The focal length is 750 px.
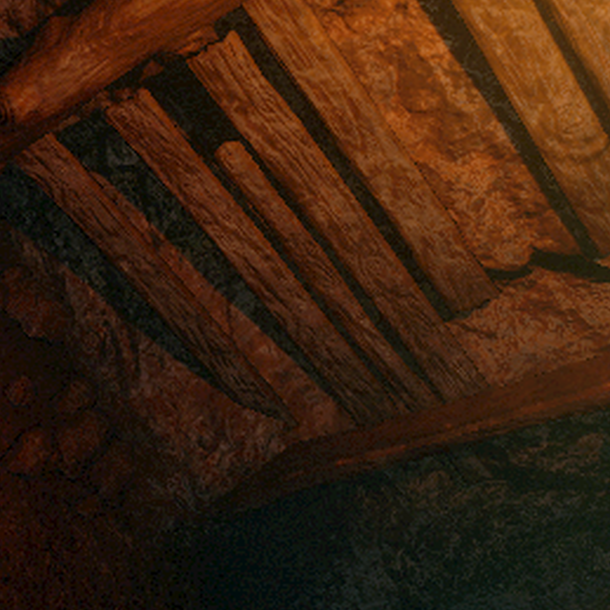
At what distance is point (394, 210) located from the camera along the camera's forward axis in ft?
12.0

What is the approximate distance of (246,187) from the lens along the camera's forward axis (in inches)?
141

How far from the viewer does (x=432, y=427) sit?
4279mm

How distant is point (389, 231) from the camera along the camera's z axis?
4.05m

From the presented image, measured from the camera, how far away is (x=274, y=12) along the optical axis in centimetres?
300

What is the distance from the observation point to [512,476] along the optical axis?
5.07m

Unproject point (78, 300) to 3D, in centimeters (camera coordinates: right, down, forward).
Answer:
(-138, -2, 449)

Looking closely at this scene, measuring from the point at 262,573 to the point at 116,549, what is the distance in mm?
1608

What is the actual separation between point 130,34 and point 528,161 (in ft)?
6.47

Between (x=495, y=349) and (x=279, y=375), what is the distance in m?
1.15

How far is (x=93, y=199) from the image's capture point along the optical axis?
360cm

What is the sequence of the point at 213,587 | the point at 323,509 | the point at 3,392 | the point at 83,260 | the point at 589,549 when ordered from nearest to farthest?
the point at 3,392 < the point at 83,260 < the point at 213,587 < the point at 323,509 < the point at 589,549

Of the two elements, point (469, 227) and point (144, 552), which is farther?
point (144, 552)

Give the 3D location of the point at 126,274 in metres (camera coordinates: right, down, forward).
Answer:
(-0.95, -0.16, 3.91)

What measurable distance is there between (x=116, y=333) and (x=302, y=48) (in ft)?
7.29

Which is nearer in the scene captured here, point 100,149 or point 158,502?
point 100,149

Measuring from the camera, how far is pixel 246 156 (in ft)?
11.4

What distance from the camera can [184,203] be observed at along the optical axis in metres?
3.64

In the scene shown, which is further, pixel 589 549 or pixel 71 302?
pixel 589 549

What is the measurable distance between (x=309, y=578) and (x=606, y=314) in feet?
8.69

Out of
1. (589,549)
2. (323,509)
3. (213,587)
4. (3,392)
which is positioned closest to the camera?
(3,392)

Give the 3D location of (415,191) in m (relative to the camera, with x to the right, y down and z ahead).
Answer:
(0.47, -0.53, 3.58)

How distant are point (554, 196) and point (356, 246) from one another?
0.93 metres
